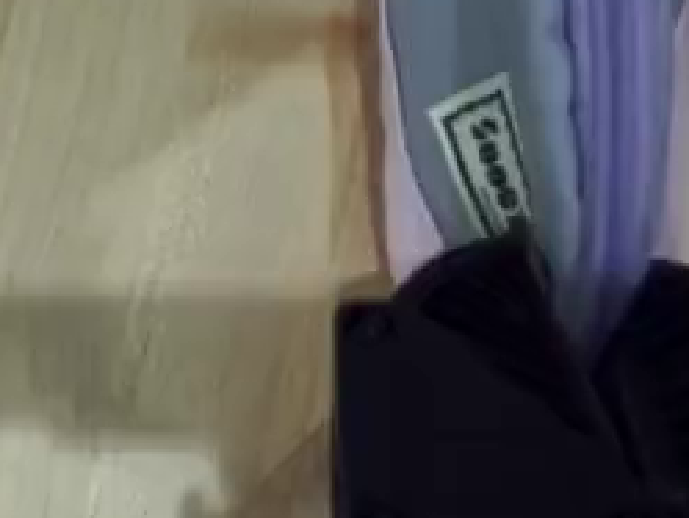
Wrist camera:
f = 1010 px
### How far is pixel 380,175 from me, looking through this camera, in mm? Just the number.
258

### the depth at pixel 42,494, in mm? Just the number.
232

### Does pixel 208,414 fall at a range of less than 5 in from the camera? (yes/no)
no

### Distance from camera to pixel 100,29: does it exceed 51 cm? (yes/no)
no

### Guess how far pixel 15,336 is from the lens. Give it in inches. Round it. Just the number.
9

